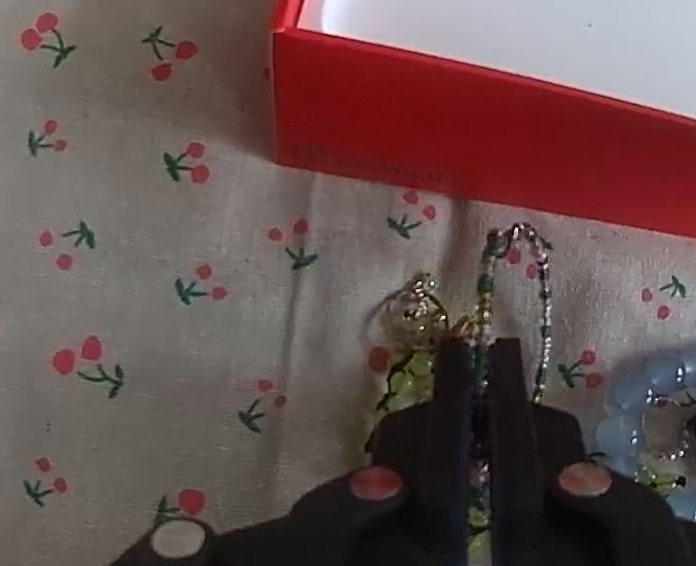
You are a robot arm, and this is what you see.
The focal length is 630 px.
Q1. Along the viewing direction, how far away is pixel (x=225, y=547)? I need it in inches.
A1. 2.9 inches.

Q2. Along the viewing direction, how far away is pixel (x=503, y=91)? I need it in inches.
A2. 4.3 inches.

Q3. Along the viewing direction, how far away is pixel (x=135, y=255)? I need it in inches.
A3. 5.7 inches.

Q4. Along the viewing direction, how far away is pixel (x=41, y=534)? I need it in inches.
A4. 5.2 inches.

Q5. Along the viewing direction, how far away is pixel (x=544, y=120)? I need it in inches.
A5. 4.6 inches.

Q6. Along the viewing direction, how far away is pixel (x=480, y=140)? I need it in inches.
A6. 5.0 inches.

